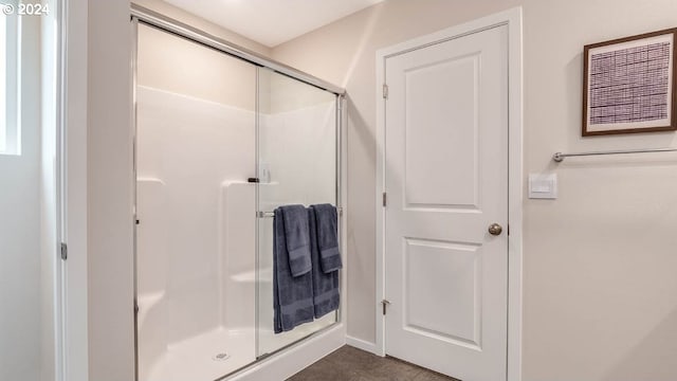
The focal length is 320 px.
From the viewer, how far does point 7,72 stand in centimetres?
134

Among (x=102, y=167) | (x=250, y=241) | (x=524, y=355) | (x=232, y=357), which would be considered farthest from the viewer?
(x=250, y=241)

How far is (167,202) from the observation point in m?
2.27

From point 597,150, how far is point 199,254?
257 centimetres

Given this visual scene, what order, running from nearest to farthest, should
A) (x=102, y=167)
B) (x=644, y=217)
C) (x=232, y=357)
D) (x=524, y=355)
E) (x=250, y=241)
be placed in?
1. (x=102, y=167)
2. (x=644, y=217)
3. (x=524, y=355)
4. (x=232, y=357)
5. (x=250, y=241)

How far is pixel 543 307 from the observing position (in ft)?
5.58

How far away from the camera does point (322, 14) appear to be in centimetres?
249

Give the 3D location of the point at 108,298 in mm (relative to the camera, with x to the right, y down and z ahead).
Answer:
(-832, 392, 1162)

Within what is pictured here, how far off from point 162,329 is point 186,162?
3.83 ft

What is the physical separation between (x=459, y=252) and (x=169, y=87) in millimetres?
2291

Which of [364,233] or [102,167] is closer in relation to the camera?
[102,167]

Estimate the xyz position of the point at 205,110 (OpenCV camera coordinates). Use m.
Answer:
(-1.05, -0.63, 2.55)

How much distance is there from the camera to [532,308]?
173 centimetres

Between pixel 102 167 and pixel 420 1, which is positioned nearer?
pixel 102 167

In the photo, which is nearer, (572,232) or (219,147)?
(572,232)

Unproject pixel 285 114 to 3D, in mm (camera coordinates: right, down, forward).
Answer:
(-352, -498, 2117)

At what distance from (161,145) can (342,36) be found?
1581mm

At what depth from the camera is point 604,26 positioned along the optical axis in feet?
5.08

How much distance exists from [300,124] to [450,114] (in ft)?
3.22

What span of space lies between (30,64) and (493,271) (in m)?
2.48

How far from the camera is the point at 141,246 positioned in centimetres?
210

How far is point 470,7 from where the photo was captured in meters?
1.94

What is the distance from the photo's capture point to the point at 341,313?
2438 mm
